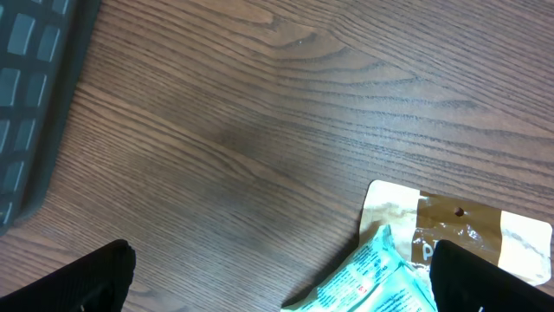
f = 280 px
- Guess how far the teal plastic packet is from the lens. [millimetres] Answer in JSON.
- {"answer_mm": 222}
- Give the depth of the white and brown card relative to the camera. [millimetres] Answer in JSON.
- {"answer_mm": 237}
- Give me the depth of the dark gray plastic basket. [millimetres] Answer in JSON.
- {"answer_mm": 205}
